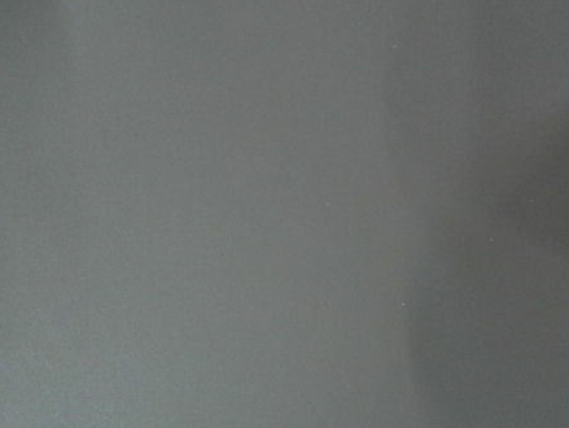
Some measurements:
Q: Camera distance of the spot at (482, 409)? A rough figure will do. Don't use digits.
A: Thirty-three centimetres
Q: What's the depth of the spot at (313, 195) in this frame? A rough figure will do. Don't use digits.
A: Thirty-two centimetres
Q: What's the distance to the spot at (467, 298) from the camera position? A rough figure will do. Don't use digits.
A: Thirty-two centimetres
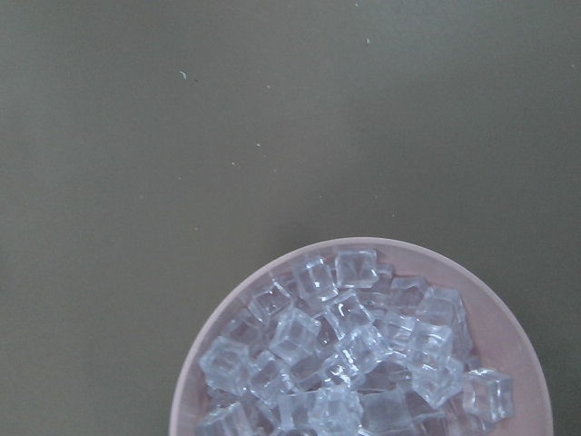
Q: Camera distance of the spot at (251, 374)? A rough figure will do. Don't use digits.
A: Twenty-four centimetres
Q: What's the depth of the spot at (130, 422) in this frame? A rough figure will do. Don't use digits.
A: Thirty centimetres
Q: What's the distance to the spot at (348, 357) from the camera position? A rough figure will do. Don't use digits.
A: Twenty-six centimetres
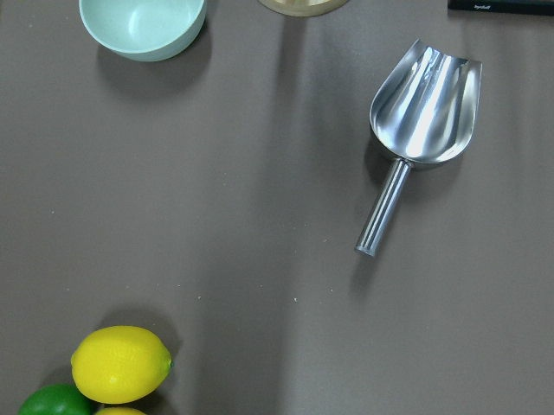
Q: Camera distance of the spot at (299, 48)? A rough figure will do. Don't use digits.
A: Forty-five centimetres
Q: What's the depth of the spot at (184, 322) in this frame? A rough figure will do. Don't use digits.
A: Forty-one centimetres
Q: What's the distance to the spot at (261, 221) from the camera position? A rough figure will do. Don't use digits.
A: Forty-two centimetres
